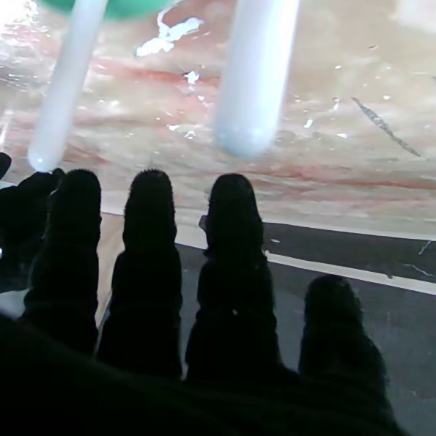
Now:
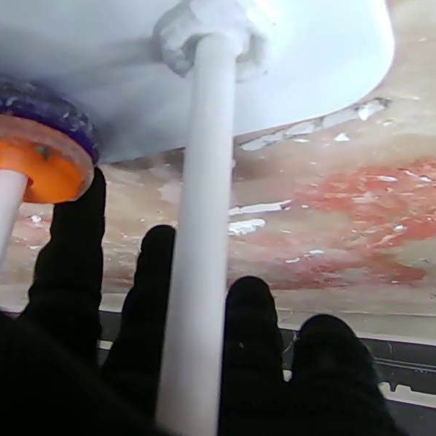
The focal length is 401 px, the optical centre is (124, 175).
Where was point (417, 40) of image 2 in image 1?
out of view
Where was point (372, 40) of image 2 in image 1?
out of view
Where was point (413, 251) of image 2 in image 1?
out of view
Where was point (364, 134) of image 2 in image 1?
out of view
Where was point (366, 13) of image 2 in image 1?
out of view
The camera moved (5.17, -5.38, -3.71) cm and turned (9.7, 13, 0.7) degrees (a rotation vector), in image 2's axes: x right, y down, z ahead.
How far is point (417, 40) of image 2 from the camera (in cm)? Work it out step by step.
Match in image 1: out of view, so can't triangulate
Depth by eye ≈ 10.3 cm
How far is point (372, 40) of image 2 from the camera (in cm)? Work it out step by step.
Match in image 1: out of view, so can't triangulate
Depth by eye ≈ 9.8 cm
